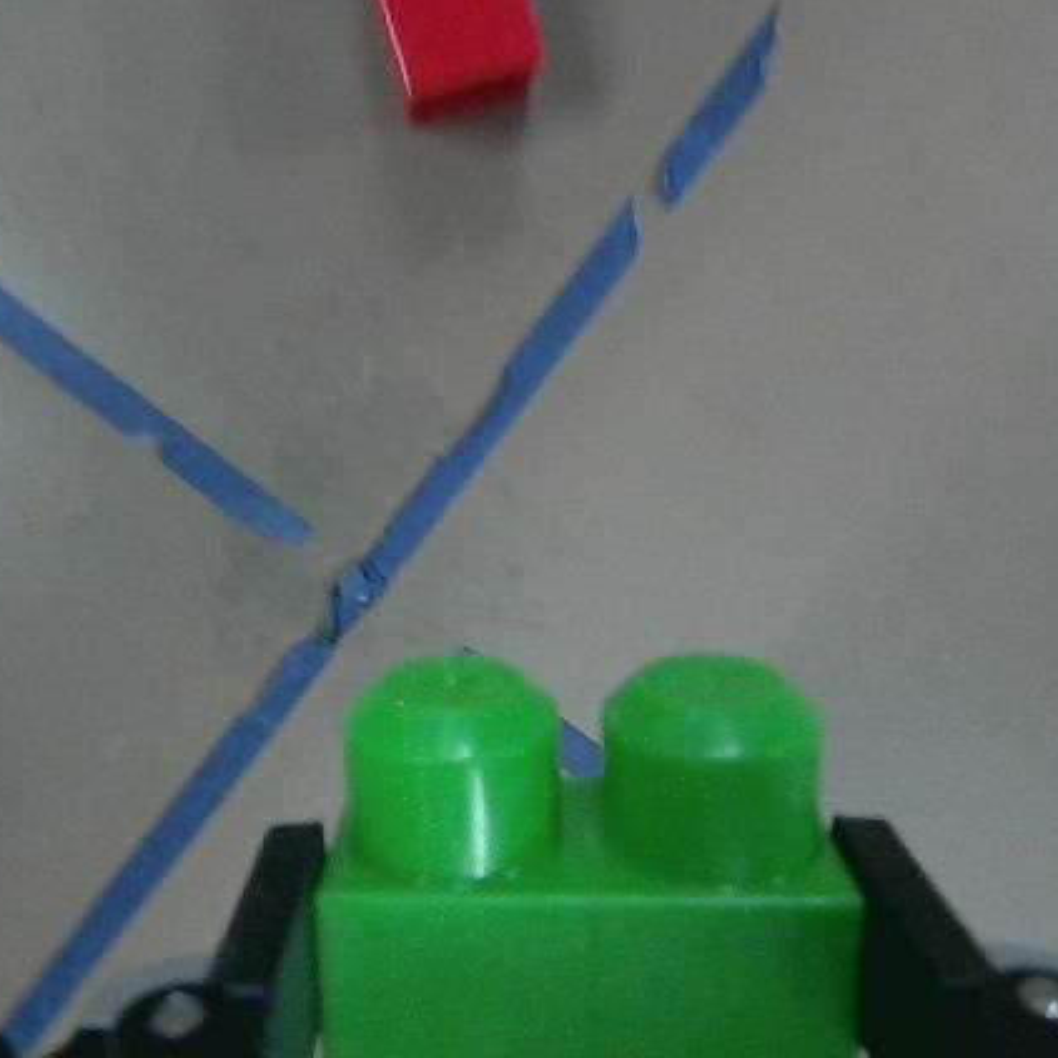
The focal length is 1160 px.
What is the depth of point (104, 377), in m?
0.28
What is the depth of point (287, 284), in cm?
27.8
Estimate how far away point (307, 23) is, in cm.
27.4
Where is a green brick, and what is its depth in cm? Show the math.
Pixel: (660, 908)
Opposite edges: (332, 856), (836, 856)
Apparent size = 836 - 332 = 504 px
Physical size ~ 6.1 cm
Distance = focal length * physical size / apparent size = 1160 * 6.1 / 504 = 14.0 cm
